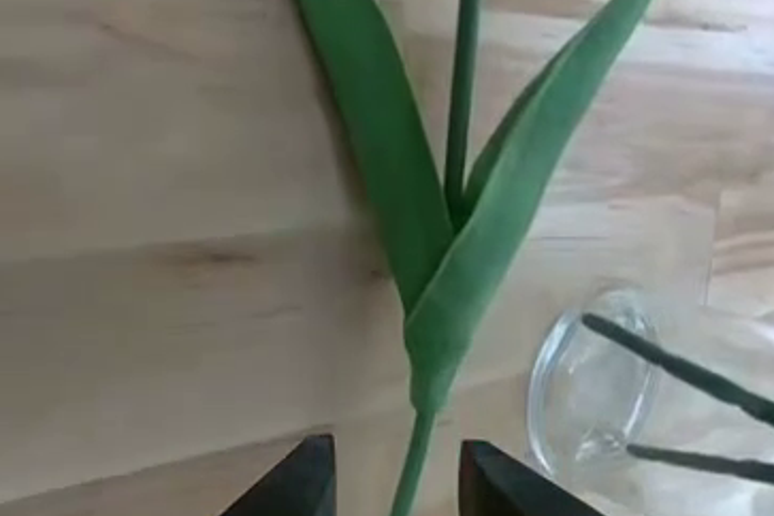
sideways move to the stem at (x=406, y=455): Right: 0.6 cm
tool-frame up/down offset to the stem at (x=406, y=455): Down: 2.7 cm
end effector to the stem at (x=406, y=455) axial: 5.7 cm
